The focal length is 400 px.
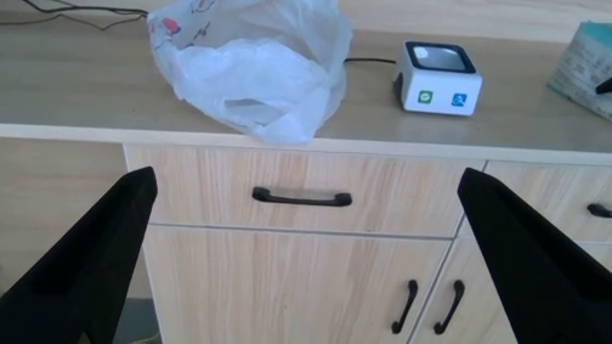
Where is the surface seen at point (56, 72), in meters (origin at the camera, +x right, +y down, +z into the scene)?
(-0.376, -0.150, 0.597)

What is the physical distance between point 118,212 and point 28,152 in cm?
114.0

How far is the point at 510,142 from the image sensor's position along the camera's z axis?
51.6 cm

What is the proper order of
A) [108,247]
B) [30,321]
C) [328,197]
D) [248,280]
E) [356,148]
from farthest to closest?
1. [248,280]
2. [328,197]
3. [356,148]
4. [108,247]
5. [30,321]

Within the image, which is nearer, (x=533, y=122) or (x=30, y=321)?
(x=30, y=321)

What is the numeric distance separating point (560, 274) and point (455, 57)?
1.792 ft

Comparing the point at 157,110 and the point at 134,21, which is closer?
the point at 157,110

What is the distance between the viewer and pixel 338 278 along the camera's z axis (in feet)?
2.052

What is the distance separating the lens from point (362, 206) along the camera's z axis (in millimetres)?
546

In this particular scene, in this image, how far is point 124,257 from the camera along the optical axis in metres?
0.101

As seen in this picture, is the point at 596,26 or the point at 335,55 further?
the point at 596,26

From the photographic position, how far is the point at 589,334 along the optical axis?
7.7cm

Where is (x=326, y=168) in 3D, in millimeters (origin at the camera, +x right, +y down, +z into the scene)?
(26, -3, 510)

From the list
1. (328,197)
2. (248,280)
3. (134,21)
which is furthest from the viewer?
(134,21)

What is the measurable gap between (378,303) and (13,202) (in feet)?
3.540

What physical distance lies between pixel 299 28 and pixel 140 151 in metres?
0.321

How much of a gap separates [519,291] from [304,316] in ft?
2.030

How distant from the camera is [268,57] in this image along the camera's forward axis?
43.5cm

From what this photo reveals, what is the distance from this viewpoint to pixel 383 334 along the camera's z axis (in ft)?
2.329

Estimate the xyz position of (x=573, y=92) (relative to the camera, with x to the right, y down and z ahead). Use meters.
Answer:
(0.416, -0.121, 0.657)

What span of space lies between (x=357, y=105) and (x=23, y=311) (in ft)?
1.750

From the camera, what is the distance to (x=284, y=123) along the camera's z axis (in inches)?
17.20

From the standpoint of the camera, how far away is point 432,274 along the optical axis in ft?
2.058
